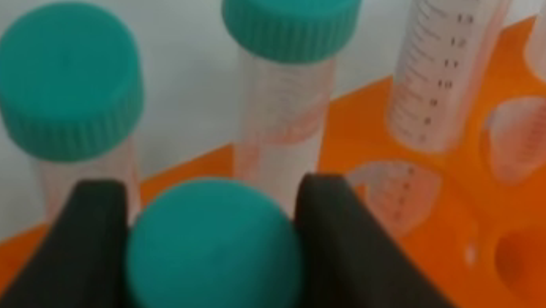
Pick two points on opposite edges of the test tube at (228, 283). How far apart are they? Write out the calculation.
Actual span ≈ 1.9 cm
Edge pixels: (127, 283), (302, 283)
Span in pixels = 302 - 127 = 175 px
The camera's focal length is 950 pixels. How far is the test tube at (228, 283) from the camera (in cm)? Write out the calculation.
Distance from the camera = focal length · actual span / span in pixels = 950 · 1.9 / 175 = 10.3 cm
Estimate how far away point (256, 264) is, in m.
0.106
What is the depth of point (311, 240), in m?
0.108
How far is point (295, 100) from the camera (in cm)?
19.9
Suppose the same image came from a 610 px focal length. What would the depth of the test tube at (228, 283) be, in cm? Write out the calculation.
Distance from the camera = focal length · actual span / span in pixels = 610 · 1.9 / 175 = 6.6 cm
